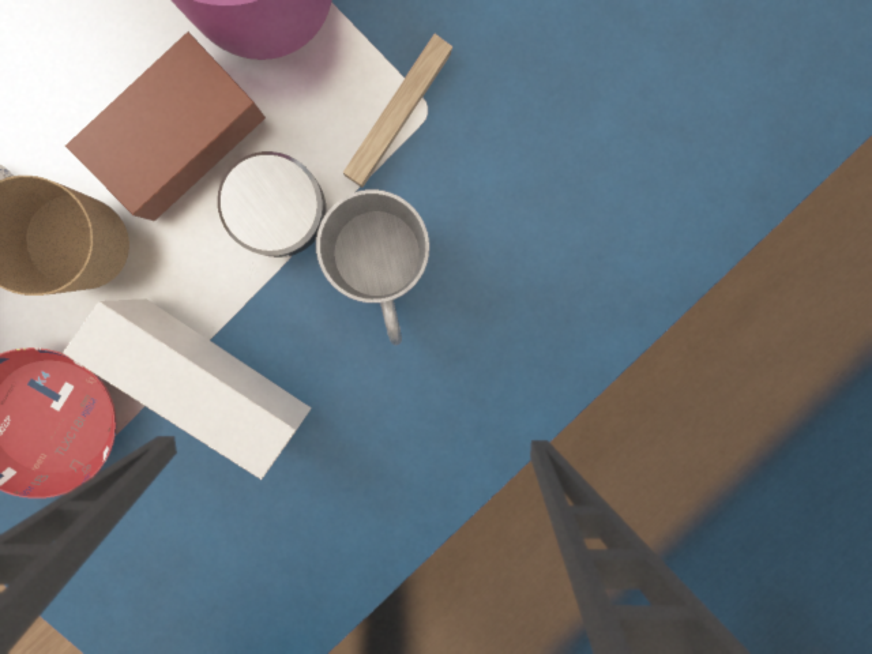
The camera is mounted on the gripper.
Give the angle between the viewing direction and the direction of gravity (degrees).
6°
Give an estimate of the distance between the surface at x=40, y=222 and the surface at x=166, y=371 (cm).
19 centimeters
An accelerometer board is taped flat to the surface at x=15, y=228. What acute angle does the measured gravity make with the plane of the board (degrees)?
4°
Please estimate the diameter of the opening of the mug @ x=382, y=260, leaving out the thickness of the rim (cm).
8 centimeters
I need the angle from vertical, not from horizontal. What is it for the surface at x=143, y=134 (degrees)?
90°
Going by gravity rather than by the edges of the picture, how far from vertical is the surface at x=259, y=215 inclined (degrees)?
90°
